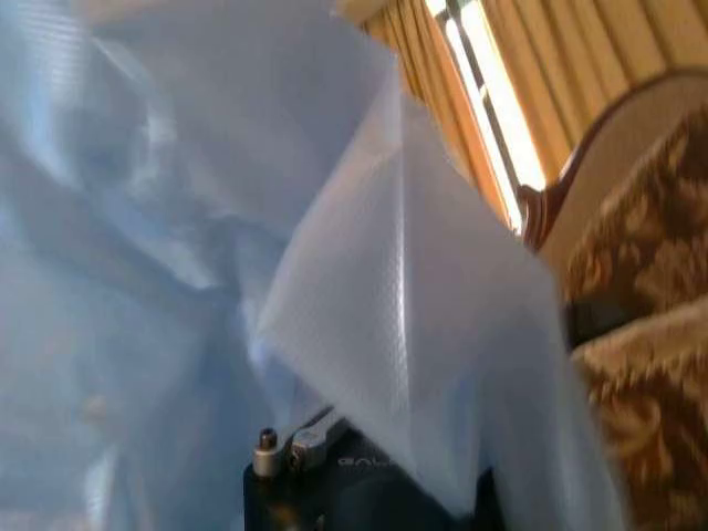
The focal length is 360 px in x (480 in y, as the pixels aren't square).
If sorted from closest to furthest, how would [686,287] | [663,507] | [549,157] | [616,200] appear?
1. [663,507]
2. [686,287]
3. [616,200]
4. [549,157]

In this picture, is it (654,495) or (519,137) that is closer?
(654,495)

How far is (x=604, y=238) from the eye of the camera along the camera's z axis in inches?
48.85

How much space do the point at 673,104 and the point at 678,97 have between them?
0.033 m

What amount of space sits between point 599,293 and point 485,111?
57.38 inches

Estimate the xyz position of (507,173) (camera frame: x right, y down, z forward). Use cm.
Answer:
(95.1, -47.9, 228.8)

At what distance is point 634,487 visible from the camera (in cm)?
58.4

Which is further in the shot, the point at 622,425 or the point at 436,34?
the point at 436,34

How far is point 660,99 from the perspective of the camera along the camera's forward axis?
151.8 cm

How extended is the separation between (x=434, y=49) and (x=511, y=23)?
1.623ft

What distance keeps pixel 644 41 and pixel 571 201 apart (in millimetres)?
1165

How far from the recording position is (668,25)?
2.045 meters

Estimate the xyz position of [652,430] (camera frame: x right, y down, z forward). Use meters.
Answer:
(0.484, 0.193, 0.589)

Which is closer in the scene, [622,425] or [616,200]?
[622,425]

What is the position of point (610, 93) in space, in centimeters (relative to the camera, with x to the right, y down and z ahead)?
(147.5, -79.0, 209.0)

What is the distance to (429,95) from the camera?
239.3cm

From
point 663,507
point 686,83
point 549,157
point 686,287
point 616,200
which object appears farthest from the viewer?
point 549,157

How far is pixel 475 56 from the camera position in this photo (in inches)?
95.45

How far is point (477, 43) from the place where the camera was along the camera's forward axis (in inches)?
95.28

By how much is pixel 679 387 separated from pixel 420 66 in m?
2.226

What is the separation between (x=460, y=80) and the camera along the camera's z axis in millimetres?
2362

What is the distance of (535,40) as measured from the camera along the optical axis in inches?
88.22

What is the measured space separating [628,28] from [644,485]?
7.600 ft
